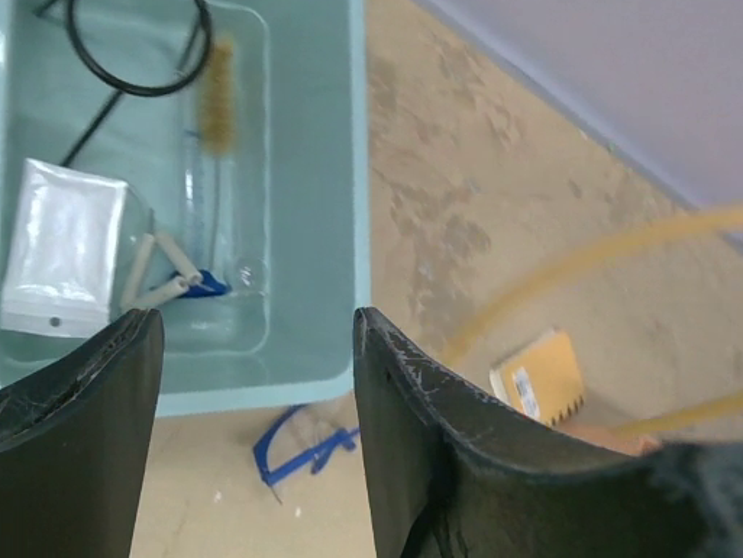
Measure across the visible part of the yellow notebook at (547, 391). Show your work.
True span ≈ 8.4 cm
Edges: (521, 350), (564, 418)
Span in the image = √((564 - 521)² + (418 - 350)²) = 80 px
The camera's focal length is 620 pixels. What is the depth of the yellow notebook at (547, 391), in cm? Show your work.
Depth = focal length · true span / span in the image = 620 · 8.4 / 80 = 65.1 cm
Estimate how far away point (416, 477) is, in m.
0.08
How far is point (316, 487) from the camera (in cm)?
49.9
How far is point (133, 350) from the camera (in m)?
0.12
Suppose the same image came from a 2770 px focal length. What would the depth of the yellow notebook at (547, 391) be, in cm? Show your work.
Depth = focal length · true span / span in the image = 2770 · 8.4 / 80 = 290.9 cm
